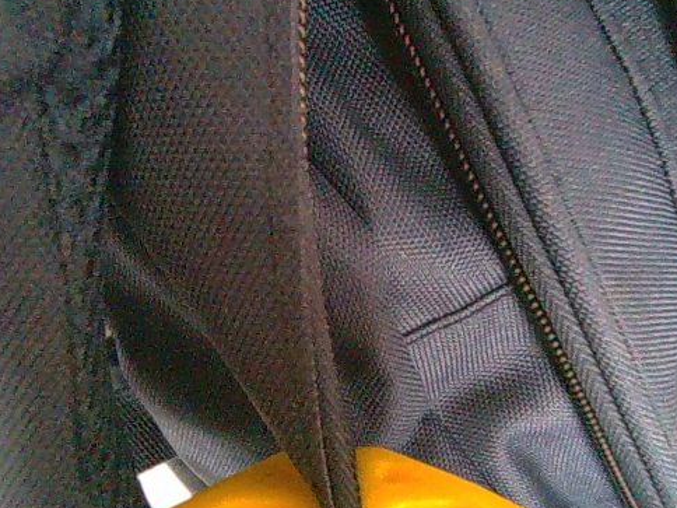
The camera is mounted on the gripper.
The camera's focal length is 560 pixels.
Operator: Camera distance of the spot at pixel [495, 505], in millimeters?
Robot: Looks like 69 mm.
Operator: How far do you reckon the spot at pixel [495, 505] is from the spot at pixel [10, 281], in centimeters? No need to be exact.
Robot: About 7 cm.
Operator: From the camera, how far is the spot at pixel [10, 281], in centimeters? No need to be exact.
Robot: The depth is 7 cm.
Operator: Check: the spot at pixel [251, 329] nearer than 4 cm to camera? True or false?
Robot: false
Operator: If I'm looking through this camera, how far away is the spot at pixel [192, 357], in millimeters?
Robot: Estimated at 94 mm.
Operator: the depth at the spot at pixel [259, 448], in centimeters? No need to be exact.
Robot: Maybe 10 cm.
